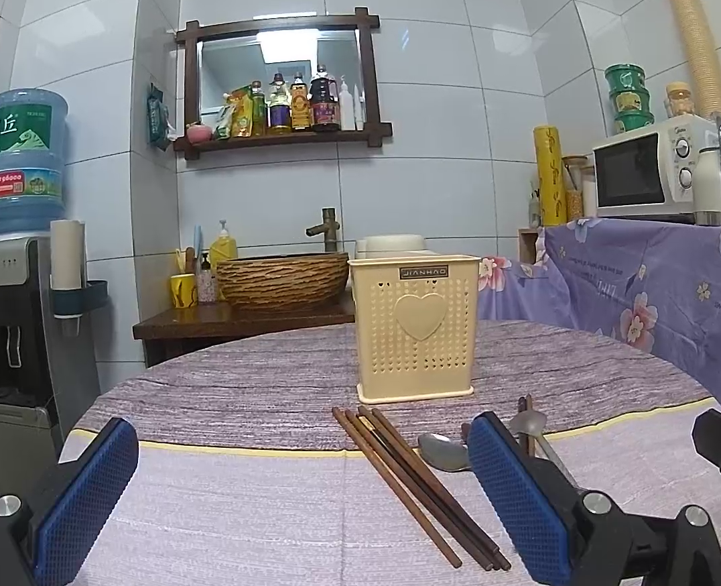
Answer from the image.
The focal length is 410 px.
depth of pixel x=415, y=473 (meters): 0.290
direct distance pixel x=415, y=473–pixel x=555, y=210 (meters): 1.256
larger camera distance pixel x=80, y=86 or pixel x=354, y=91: pixel x=354, y=91
